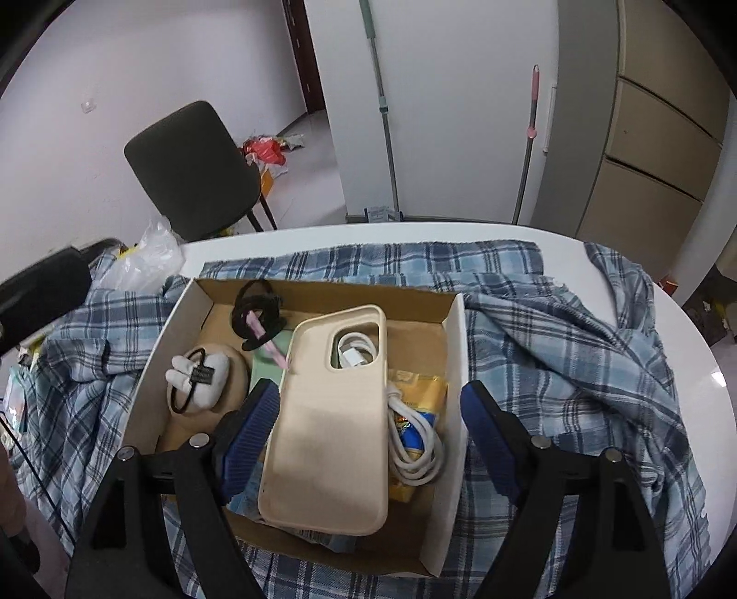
A straight line from the point at (429, 302) to the beige phone case at pixel (327, 429) would be 0.112 m long.
A straight line from the cardboard box at pixel (454, 369) to the yellow packet at pixel (424, 387) would be 0.023 m long.
A straight line from the blue plaid cloth at pixel (576, 332) to the point at (170, 208) would be 1.147 m long.
A straight line from the point at (581, 255) to the point at (516, 409) would be 0.216 m long.
A straight line from the point at (249, 367) to the point at (182, 352) would be 0.075 m long.
